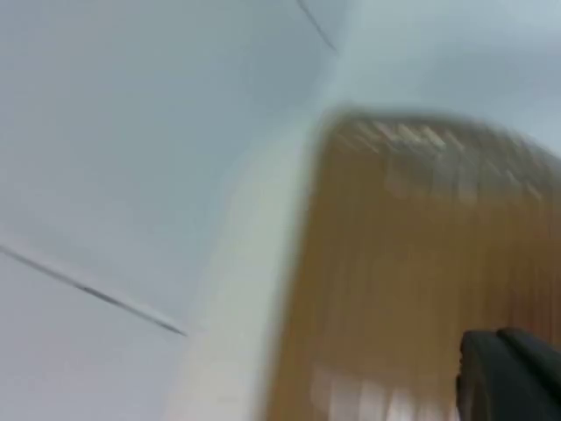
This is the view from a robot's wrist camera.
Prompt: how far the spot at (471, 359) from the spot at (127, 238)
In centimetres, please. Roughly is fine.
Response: Looks like 42 centimetres.

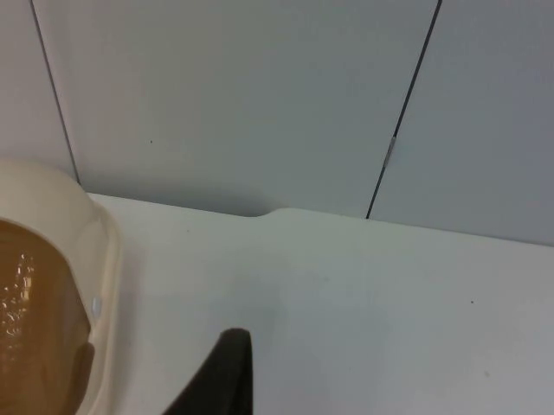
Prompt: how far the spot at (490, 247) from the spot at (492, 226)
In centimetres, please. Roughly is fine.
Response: Looks like 3 centimetres.

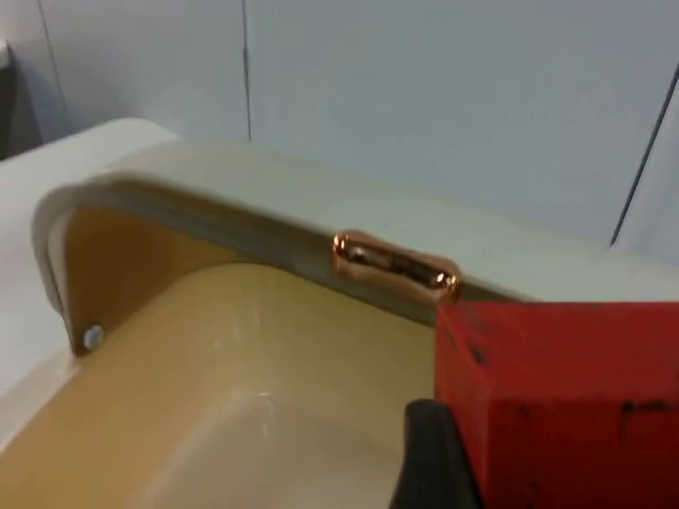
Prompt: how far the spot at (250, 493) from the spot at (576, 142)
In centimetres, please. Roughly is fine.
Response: Looks like 34 centimetres.

